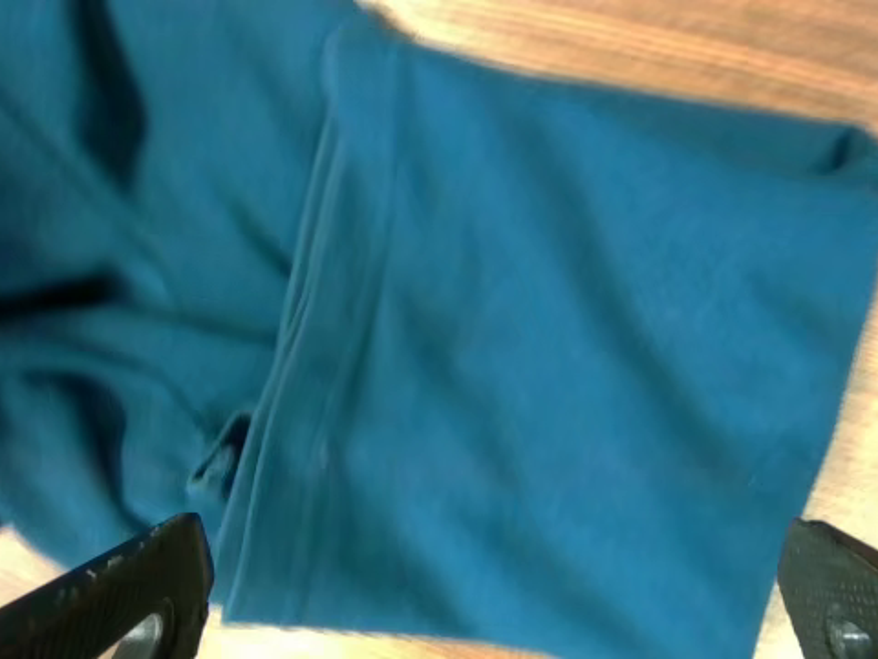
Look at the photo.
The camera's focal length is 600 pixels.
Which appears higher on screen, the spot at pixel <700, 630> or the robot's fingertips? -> the robot's fingertips
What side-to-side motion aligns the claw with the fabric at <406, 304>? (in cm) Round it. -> left 4
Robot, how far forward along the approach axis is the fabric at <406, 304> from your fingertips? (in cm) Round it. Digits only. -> 12
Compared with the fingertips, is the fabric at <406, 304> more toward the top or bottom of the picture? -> top
